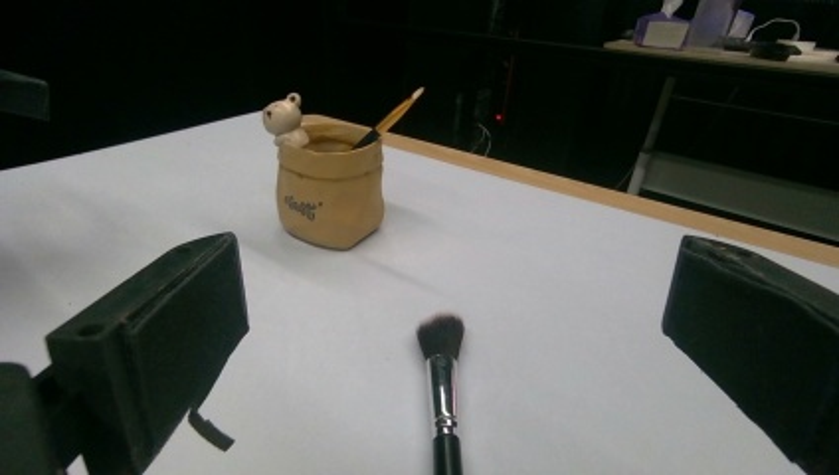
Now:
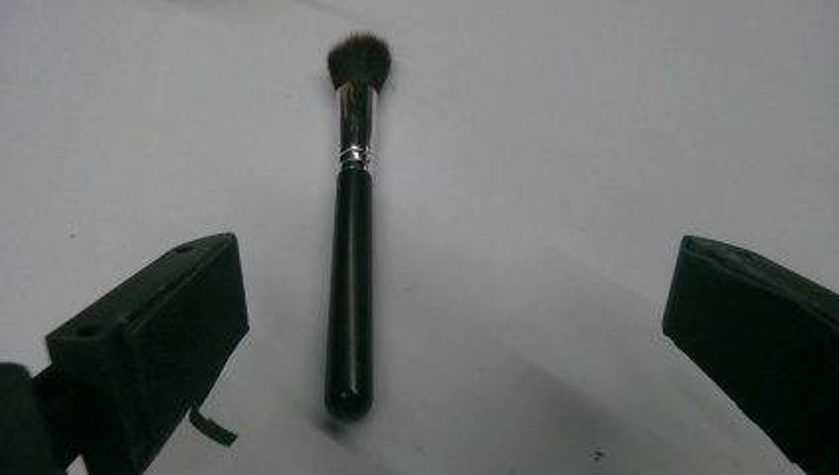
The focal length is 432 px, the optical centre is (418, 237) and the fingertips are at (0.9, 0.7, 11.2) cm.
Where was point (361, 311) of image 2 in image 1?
out of view
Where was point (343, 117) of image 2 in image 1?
[434, 386]
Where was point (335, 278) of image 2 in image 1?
out of view
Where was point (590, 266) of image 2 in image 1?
out of view
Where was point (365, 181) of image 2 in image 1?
[455, 444]
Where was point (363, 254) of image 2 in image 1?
out of view
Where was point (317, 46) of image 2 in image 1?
[406, 314]
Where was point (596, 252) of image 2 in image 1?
out of view
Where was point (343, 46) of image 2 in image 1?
[430, 324]
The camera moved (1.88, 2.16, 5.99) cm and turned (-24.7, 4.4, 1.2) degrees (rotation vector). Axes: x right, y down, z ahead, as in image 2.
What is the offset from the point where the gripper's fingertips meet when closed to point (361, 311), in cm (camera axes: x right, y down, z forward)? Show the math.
Match in image 1: out of view, so can't triangulate
Depth ≈ 11.1 cm
Right of the camera = (x − centre x) × depth / focal length = (361 − 418) × 11.1 / 432 = -1.5 cm
Down from the camera = (y − centre y) × depth / focal length = (311 − 237) × 11.1 / 432 = 1.9 cm
From the fingertips = (right, down, depth) − fingertips = (-1.5, 1.9, 11.1) − (0.9, 0.7, 11.2) = (-2.4, 1.2, -0.1) cm
Is that point where the fingertips would close? maybe
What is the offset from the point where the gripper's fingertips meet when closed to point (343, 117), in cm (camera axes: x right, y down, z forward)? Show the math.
Match in image 1: (434, 386)
Lens distortion: small
Corrected for the turn = (434, 386) rotated by (24.7, -4.4, -1.2) degrees = (401, 194)
Shift in y = 194 − 117 = 77 px
Pixels from centre = 194 − 237 = -43 px
Depth = (focal length × move down − pixels from centre × move ahead) / shift = (432 × 2.16 − (-43) × 5.99) / 77 = (933.12 − (-257.57)) / 77 = 1190.69 / 77 = 15.5 cm
Right of the camera = (x − centre x) × depth / focal length = (343 − 418) × 15.5 / 432 = -2.7 cm
Down from the camera = (y − centre y) × depth / focal length = (117 − 237) × 15.5 / 432 = -4.3 cm
From the fingertips = (right, down, depth) − fingertips = (-2.7, -4.3, 15.5) − (0.9, 0.7, 11.2) = (-3.6, -5.0, 4.3) cm
Is that point where the fingertips would close? no
